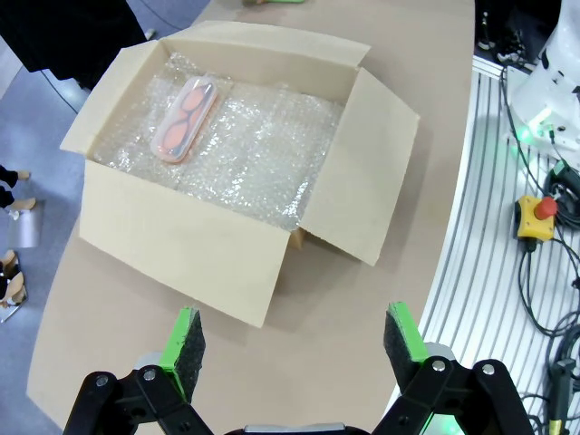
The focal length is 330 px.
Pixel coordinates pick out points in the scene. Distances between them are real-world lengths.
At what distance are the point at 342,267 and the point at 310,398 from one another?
0.610 feet

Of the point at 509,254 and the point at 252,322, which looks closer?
the point at 252,322

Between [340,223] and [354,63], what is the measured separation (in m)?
0.23

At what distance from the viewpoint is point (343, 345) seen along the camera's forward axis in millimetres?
416

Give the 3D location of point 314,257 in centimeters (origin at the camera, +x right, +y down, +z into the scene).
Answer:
(3.4, 4.9, 45.4)

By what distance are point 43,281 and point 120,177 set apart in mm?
1666

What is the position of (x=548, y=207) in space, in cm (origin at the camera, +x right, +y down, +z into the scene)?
(47.7, -2.7, 47.3)

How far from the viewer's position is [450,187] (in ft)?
1.50

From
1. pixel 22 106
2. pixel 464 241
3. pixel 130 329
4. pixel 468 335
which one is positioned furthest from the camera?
pixel 22 106

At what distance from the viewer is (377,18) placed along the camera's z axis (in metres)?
0.57

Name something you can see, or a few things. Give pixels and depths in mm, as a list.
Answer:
- bubble wrap [245,149]: 498 mm
- open cardboard box [181,254]: 406 mm
- pink case [184,120]: 506 mm

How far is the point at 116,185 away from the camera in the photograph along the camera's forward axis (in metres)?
0.42

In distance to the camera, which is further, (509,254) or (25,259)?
(25,259)

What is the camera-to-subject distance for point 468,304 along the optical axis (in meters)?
0.54

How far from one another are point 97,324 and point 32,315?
1.61 metres

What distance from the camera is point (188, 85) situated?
1.727 feet

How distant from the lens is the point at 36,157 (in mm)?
1778

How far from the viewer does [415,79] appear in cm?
51.8
